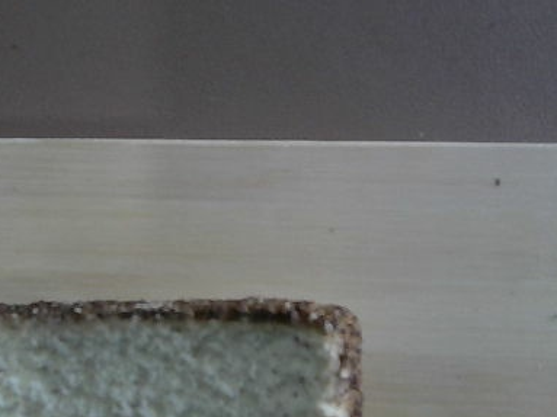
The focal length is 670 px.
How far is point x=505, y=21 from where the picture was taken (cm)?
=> 18.9 cm.
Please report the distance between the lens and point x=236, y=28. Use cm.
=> 19.2 cm.
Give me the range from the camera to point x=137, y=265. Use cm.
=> 18.0 cm.
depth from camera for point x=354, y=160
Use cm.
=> 17.9 cm.
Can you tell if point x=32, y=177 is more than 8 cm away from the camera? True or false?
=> True.
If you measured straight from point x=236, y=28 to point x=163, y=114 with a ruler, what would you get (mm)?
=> 32 mm.
